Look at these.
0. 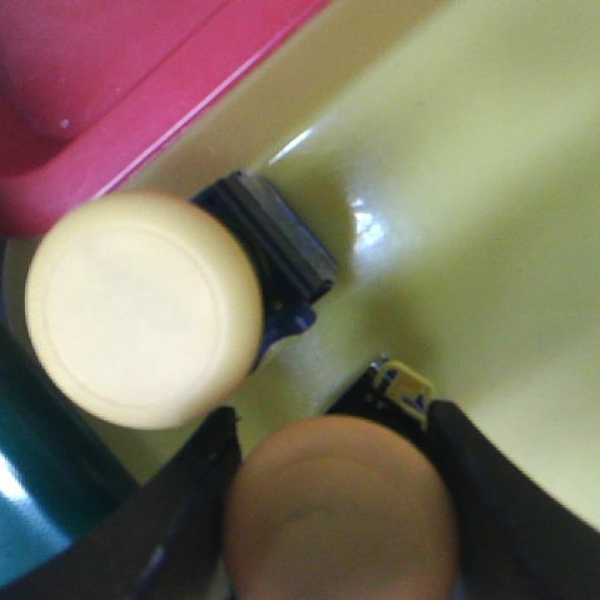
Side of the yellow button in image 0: left.
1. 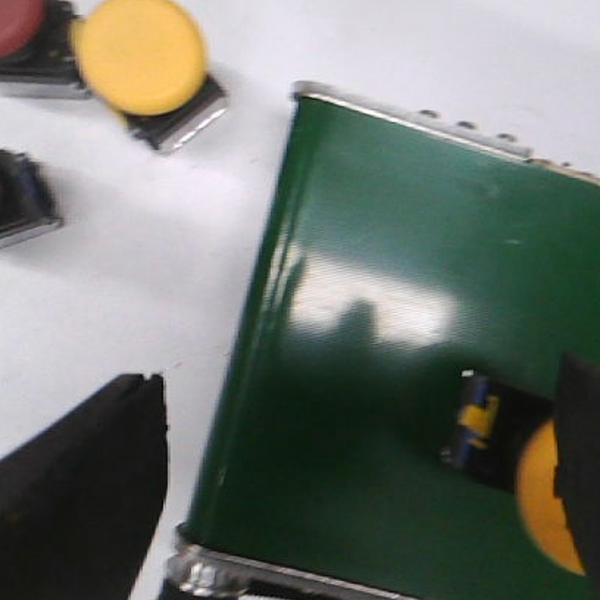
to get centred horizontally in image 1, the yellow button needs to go right.
